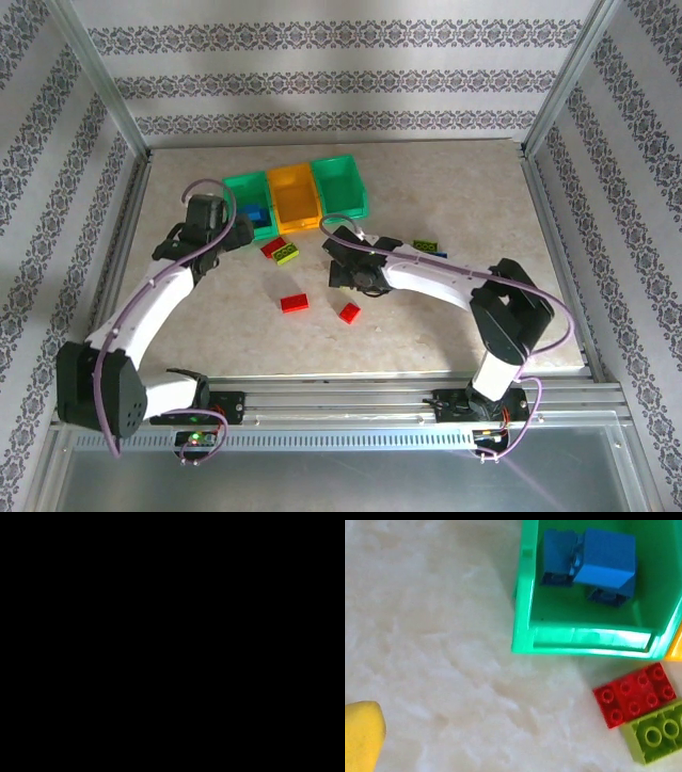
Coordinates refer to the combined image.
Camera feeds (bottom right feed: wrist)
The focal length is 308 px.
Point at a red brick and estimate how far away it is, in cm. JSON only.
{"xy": [635, 693], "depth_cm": 24.0}
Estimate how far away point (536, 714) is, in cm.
24.3
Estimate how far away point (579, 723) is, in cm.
24.6
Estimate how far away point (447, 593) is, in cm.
26.3
